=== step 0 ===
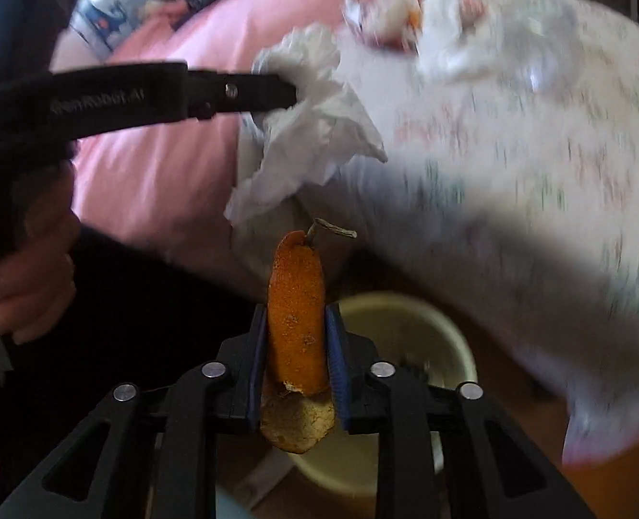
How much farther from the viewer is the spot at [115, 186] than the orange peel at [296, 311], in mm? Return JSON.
{"value_mm": 151}

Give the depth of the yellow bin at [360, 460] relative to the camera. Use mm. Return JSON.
{"value_mm": 295}

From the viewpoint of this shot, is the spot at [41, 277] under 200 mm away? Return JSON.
{"value": true}

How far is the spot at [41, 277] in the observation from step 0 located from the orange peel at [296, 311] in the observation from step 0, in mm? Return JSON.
{"value_mm": 108}

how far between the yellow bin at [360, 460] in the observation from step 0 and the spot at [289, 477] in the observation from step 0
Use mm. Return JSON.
{"value_mm": 251}

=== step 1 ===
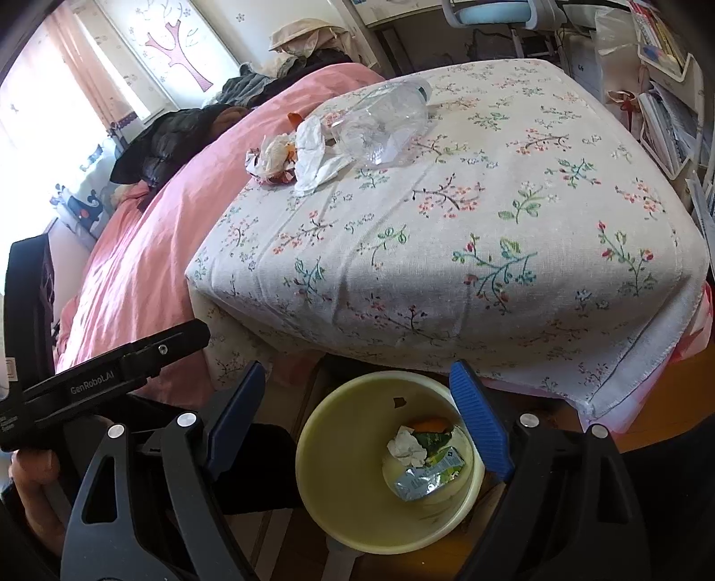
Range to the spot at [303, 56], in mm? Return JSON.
{"value_mm": 811}

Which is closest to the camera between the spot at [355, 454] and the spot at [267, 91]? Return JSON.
{"value": "spot at [355, 454]"}

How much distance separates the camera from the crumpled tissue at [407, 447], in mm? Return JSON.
{"value_mm": 418}

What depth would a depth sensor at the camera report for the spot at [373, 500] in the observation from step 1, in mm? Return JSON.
{"value_mm": 349}

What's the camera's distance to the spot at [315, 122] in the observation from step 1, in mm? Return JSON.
{"value_mm": 278}

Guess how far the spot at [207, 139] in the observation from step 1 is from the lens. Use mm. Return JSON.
{"value_mm": 828}

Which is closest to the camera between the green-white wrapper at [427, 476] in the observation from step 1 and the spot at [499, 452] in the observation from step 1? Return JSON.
{"value": "spot at [499, 452] in the observation from step 1"}

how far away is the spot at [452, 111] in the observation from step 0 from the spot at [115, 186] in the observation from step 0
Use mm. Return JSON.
{"value_mm": 335}

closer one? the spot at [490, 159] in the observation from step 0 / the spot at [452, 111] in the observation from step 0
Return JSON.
{"value": "spot at [490, 159] in the observation from step 0"}

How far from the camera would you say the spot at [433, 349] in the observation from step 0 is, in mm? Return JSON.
{"value_mm": 419}

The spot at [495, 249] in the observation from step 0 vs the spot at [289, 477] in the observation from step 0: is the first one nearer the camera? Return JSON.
{"value": true}

